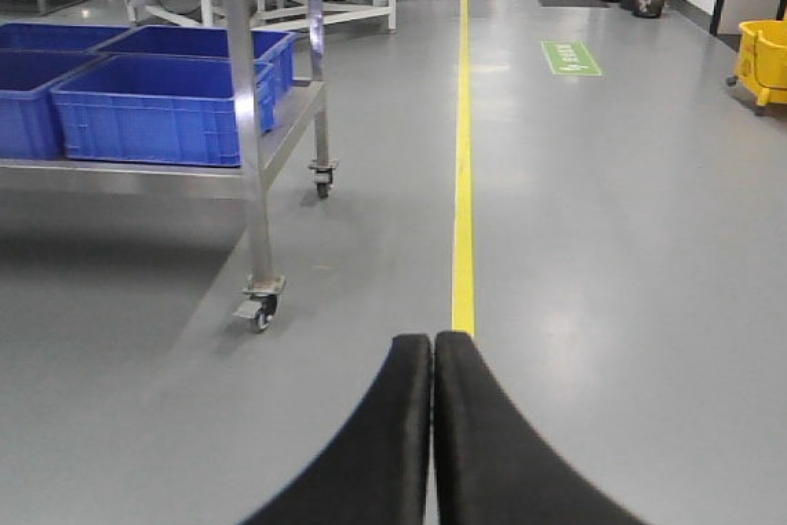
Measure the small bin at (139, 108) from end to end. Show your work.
Actual size ≈ 40.1 cm
Endpoints: (56, 105), (234, 113)
Apparent size = √((234 − 56)² + (113 − 105)²) = 178 px
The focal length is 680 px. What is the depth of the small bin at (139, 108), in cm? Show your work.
Depth = focal length × actual size ÷ apparent size = 680 × 40.1 ÷ 178 = 153.2 cm
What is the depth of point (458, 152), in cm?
271.5
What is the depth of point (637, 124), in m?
3.070
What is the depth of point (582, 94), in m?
3.442
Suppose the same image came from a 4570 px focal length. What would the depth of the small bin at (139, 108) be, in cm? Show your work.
Depth = focal length × actual size ÷ apparent size = 4570 × 40.1 ÷ 178 = 1029.5 cm
